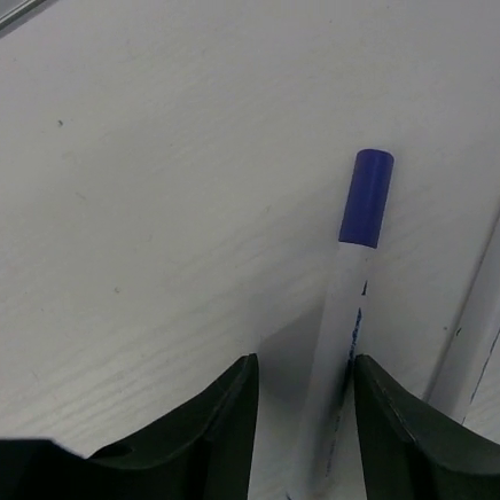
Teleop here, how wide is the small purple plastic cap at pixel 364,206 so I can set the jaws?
About 1.2cm.

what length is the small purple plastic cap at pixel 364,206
About 3.0cm.

